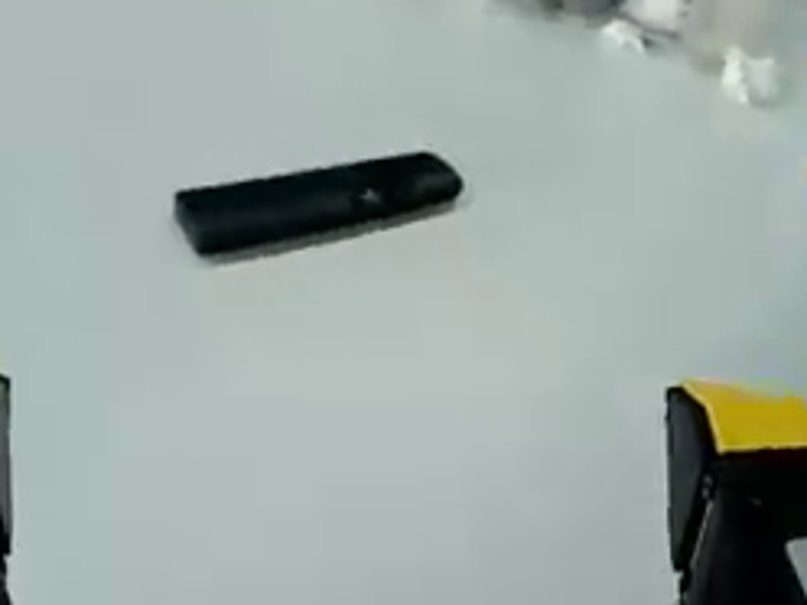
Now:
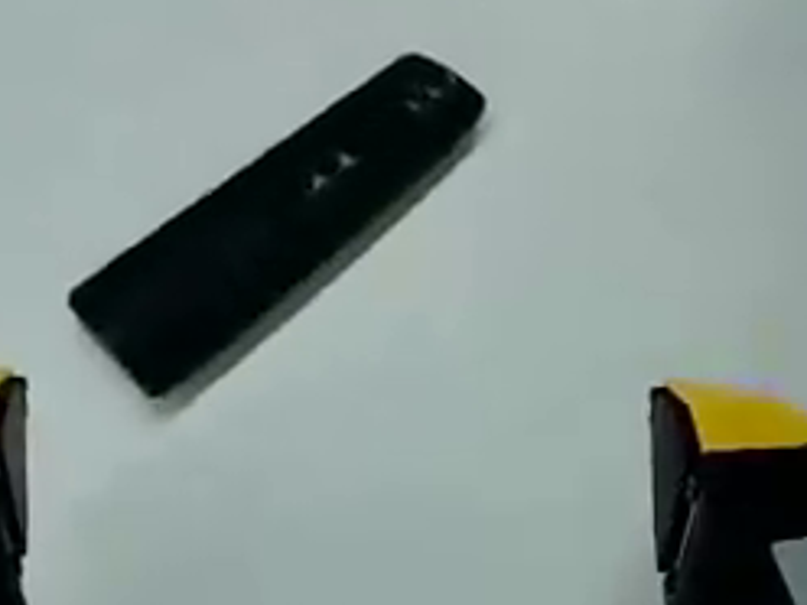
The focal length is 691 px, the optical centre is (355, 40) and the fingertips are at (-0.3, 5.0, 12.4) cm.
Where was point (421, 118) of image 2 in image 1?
[420, 183]
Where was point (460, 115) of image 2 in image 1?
[446, 192]
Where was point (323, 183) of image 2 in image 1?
[345, 194]
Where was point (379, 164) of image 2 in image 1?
[385, 201]
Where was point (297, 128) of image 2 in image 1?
[341, 166]
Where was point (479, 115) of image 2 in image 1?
[459, 194]
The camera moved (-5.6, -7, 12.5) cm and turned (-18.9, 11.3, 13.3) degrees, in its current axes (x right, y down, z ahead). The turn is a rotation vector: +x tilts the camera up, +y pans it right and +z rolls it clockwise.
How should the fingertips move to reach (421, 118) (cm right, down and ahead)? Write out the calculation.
Match in image 1: (420, 183)
Lens distortion: small
Corrected for the turn = (420, 183) rotated by (18.9, -11.3, -13.3) degrees = (288, -49)
Parallax in y = -49 − 118 = -167 px
Pixels from centre = -49 − 40 = -89 px
Depth = (focal length × move down − pixels from centre × move ahead) / parallax = (691 × (-7) − (-89) × 12.5) / (-167) = (-4837 − (-1112.5)) / (-167) = -3724.5 / (-167) = 22.3 cm
Right of the camera = (x − centre x) × depth / focal length = (421 − 355) × 22.3 / 691 = 2.1 cm
Down from the camera = (y − centre y) × depth / focal length = (118 − 40) × 22.3 / 691 = 2.5 cm
Offset = (right, down, depth) − fingertips = (2.1, 2.5, 22.3) − (-0.3, 5.0, 12.4) = (2.4, -2.5, 9.9) cm
Between the fingers? no
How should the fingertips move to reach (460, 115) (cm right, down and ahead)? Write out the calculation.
Match in image 1: (446, 192)
Lens distortion: small
Corrected for the turn = (446, 192) rotated by (18.9, -11.3, -13.3) degrees = (314, -46)
Parallax in y = -46 − 115 = -161 px
Pixels from centre = -46 − 40 = -86 px
Depth = (focal length × move down − pixels from centre × move ahead) / parallax = (691 × (-7) − (-86) × 12.5) / (-161) = (-4837 − (-1075)) / (-161) = -3762 / (-161) = 23.4 cm
Right of the camera = (x − centre x) × depth / focal length = (460 − 355) × 23.4 / 691 = 3.6 cm
Down from the camera = (y − centre y) × depth / focal length = (115 − 40) × 23.4 / 691 = 2.5 cm
Offset = (right, down, depth) − fingertips = (3.6, 2.5, 23.4) − (-0.3, 5.0, 12.4) = (3.9, -2.5, 11.0) cm
Between the fingers? no
